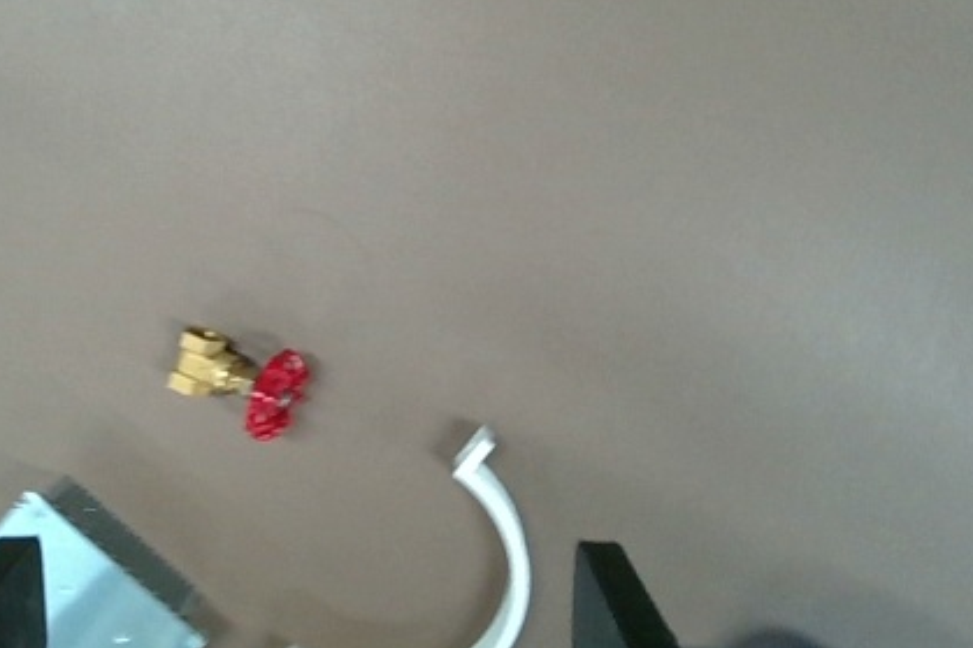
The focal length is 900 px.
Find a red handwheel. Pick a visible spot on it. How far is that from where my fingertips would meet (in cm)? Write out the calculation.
Where the fingertips would meet: at (308, 589), depth ≈ 16.4 cm
Red handwheel: at (282, 379), depth ≈ 47.7 cm
Ahead = object depth − fingertip depth = 47.7 − 16.4 = 31.3 cm
Right of the fingertips ≈ -3.4 cm
Down from the fingertips ≈ 0.7 cm
Distance = √(ahead² + right² + down²) = √(31.3² + (-3.4)² + 0.7²) = 31.5 cm
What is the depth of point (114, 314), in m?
0.524
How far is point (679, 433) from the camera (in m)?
0.504
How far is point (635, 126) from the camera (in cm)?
48.9
